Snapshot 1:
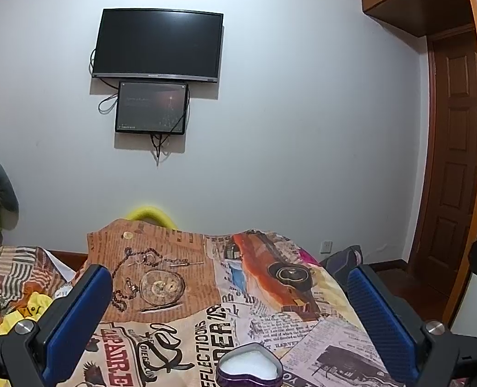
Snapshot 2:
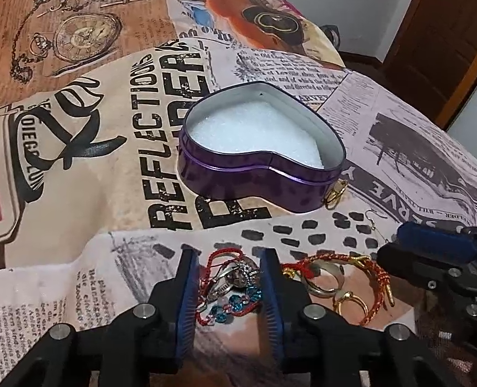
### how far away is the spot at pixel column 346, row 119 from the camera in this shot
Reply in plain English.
From the viewpoint of this photo, the spot at pixel column 346, row 119 is 0.25 meters away.

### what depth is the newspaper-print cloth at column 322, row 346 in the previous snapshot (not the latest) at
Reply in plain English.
From the lens, the newspaper-print cloth at column 322, row 346 in the previous snapshot (not the latest) is about 0.45 meters away.

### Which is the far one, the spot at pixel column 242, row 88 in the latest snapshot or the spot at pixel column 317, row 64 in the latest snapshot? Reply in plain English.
Of the spot at pixel column 242, row 88 in the latest snapshot and the spot at pixel column 317, row 64 in the latest snapshot, the one sitting further away is the spot at pixel column 317, row 64 in the latest snapshot.

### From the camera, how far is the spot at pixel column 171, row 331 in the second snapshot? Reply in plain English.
In camera coordinates, the spot at pixel column 171, row 331 in the second snapshot has a depth of 0.07 meters.

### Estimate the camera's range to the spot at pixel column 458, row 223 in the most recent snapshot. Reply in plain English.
Judging by eye, the spot at pixel column 458, row 223 in the most recent snapshot is 0.17 meters from the camera.

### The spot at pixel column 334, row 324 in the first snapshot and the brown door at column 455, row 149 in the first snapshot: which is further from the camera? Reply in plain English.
Between the spot at pixel column 334, row 324 in the first snapshot and the brown door at column 455, row 149 in the first snapshot, the one lying at greater depth is the brown door at column 455, row 149 in the first snapshot.

